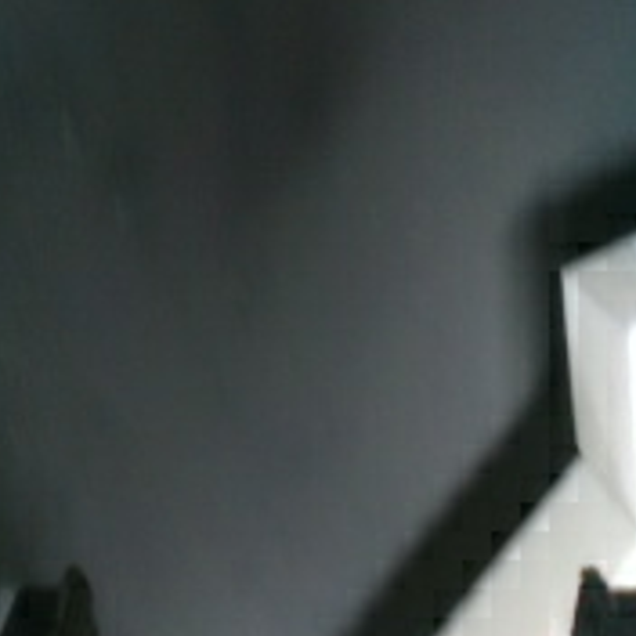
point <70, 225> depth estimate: 143 mm.
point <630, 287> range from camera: 145 mm.
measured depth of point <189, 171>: 145 mm.
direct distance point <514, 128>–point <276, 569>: 95 mm.
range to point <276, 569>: 164 mm.
